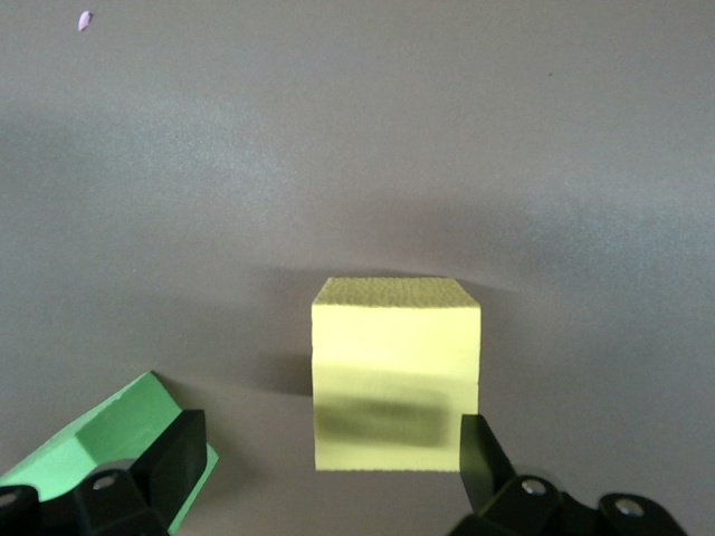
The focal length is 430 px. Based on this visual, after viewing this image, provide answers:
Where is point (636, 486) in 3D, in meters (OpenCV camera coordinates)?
(0.143, 0.111, 0.222)

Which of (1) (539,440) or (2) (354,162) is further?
(1) (539,440)

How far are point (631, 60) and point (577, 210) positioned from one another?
0.221ft

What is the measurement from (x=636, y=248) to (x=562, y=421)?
0.303 ft

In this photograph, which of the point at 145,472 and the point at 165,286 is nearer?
the point at 145,472

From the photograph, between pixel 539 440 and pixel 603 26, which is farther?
pixel 539 440

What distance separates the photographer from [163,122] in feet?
0.658

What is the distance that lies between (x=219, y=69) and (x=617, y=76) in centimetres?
17.7

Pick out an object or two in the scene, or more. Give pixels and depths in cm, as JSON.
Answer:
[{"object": "green block", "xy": [113, 429], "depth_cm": 18.4}]

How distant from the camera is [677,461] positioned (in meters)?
0.219

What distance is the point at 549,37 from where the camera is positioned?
187 mm

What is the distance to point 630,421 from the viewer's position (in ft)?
0.709

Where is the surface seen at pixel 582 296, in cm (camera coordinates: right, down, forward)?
(10.6, 1.1, 20.6)

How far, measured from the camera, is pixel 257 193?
0.204 metres

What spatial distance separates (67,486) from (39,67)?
0.605 feet

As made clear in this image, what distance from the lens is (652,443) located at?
8.58 inches

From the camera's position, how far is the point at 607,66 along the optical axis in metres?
0.188

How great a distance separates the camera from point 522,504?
0.099 metres
